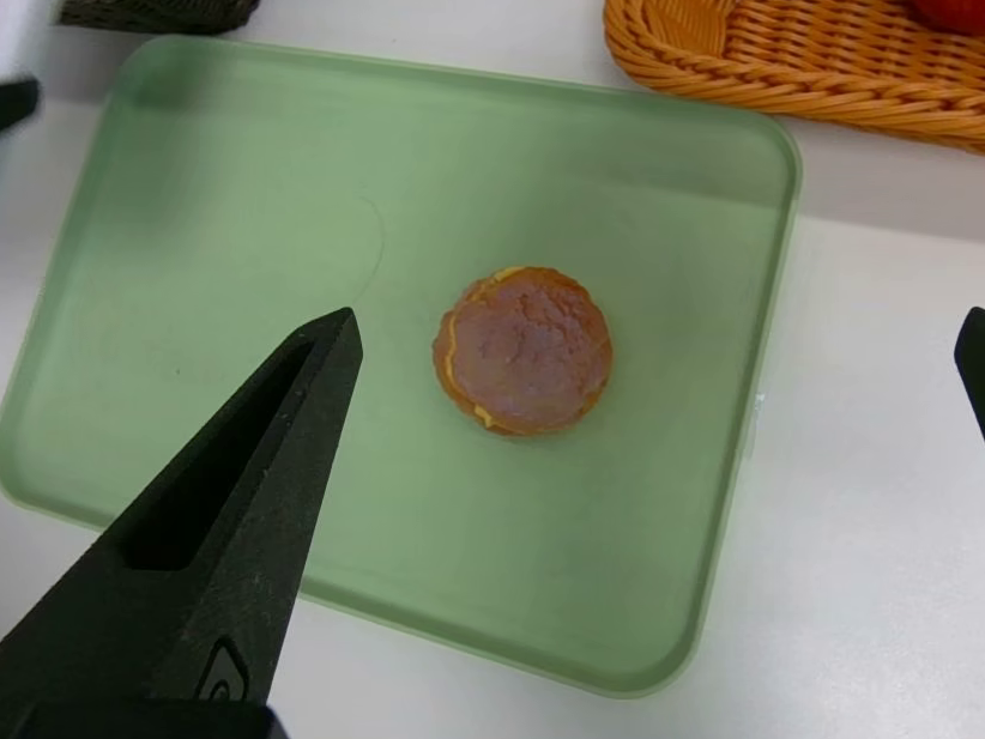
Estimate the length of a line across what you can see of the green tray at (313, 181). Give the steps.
Physical size ≈ 27.5 cm
Edge pixels: (327, 602), (464, 72)
Size in the image = √((464 - 327)² + (602 - 72)²) = 547 px
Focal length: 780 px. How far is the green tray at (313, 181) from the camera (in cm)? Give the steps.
Distance from the camera = focal length · physical size / size in the image = 780 · 27.5 / 547 = 39.2 cm
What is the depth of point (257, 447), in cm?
8.7
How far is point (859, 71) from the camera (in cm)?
35.3
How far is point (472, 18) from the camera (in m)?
0.413
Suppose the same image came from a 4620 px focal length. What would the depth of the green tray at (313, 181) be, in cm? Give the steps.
Distance from the camera = focal length · physical size / size in the image = 4620 · 27.5 / 547 = 232.3 cm
